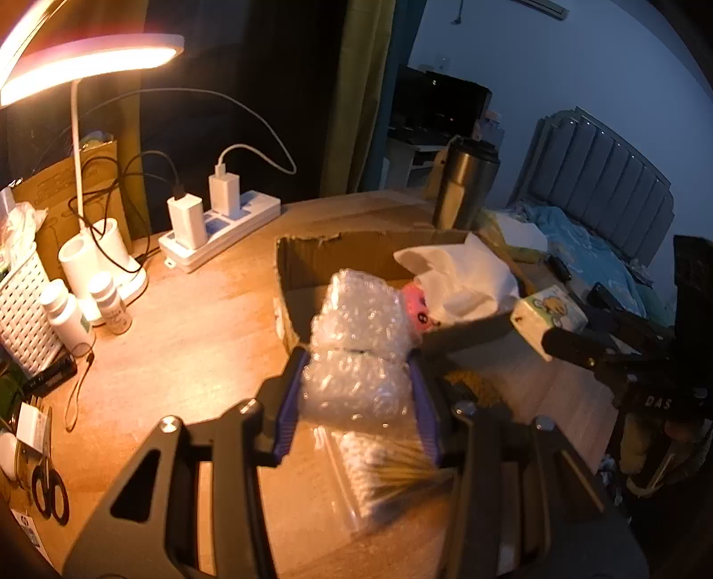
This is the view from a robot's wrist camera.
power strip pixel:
[219, 232]
